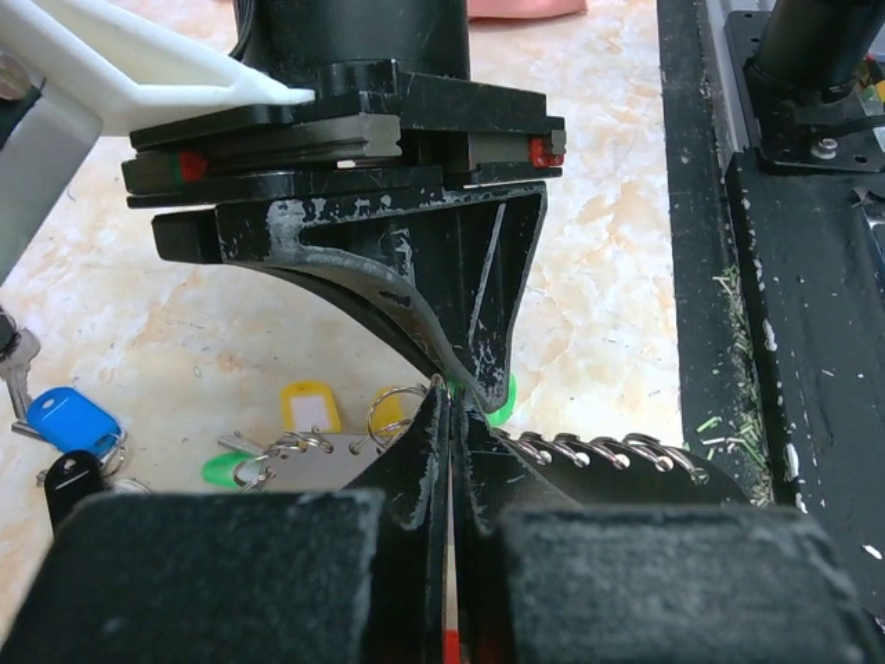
1. How far in front of the end effector tip, along its axis, is the blue key at x=62, y=415?
A. 3.2 inches
B. 1.6 inches
C. 2.3 inches
B
2. Which side would I find the blue key at x=62, y=415 on relative to my fingers, left or right?
A. left
B. right
A
